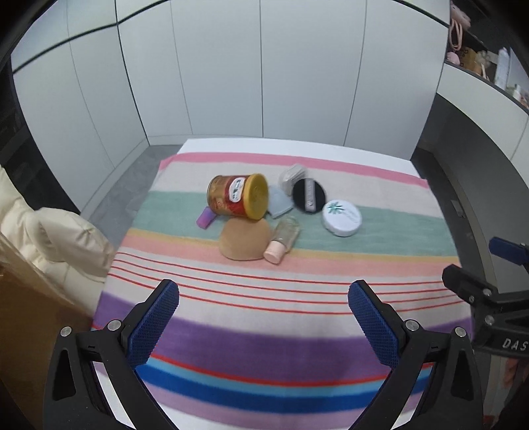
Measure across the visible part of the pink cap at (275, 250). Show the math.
True span ≈ 2.5 cm
Endpoints: (269, 261), (280, 243)
Apparent span = √((280 − 269)² + (261 − 243)²) = 21 px
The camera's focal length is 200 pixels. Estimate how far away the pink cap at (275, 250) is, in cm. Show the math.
Depth = focal length × true span ÷ apparent span = 200 × 2.5 ÷ 21 = 23.8 cm
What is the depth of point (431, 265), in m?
0.221
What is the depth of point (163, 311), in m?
0.085
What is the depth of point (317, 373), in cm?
15.8
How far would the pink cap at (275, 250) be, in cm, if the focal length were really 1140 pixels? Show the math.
Depth = focal length × true span ÷ apparent span = 1140 × 2.5 ÷ 21 = 135.7 cm
